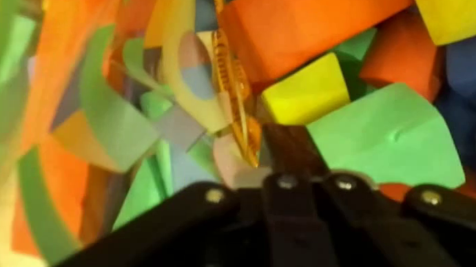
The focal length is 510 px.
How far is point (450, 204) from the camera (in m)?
0.12
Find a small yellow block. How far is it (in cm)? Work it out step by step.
Location: (311, 93)
Opposite edges: (270, 114), (343, 75)
Size in pixels = √((343 − 270)² + (114 − 75)²) = 83 px
True size ≈ 3.8 cm
Distance = focal length × true size / size in pixels = 510 × 3.8 / 83 = 23.3 cm
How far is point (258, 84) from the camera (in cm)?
22.6
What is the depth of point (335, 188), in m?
0.12
